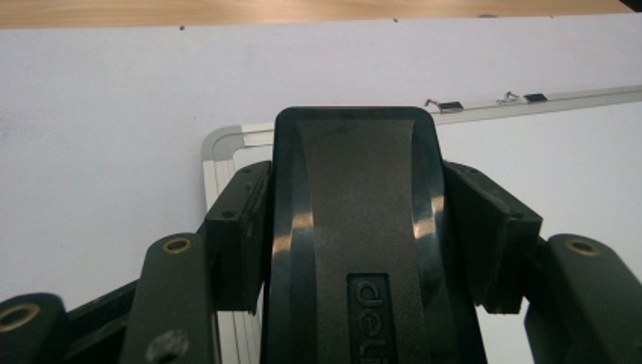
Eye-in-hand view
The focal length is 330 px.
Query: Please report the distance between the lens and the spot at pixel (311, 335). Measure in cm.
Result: 6.6 centimetres.
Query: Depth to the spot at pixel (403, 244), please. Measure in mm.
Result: Depth: 76 millimetres.
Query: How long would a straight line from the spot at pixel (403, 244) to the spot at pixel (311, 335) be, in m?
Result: Somewhere around 0.029 metres.
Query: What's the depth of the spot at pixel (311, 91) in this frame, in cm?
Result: The depth is 24.2 centimetres.
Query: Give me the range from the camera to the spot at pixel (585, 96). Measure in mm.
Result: Maybe 272 millimetres.
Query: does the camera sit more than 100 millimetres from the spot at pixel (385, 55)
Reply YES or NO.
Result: YES.
